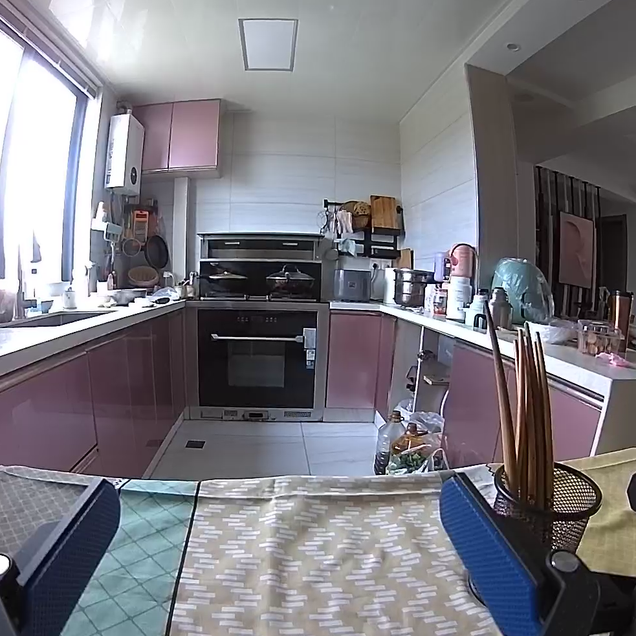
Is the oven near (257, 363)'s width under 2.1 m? yes
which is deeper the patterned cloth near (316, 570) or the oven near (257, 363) the oven
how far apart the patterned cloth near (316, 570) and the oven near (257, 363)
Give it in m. ~2.29 m
